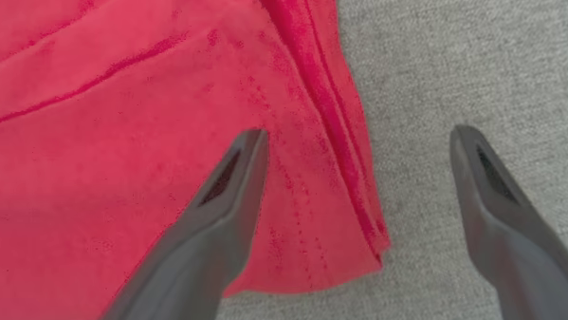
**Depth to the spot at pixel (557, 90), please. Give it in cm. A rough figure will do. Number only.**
11

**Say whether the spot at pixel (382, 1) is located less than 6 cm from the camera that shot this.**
no

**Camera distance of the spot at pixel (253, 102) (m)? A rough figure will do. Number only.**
0.13

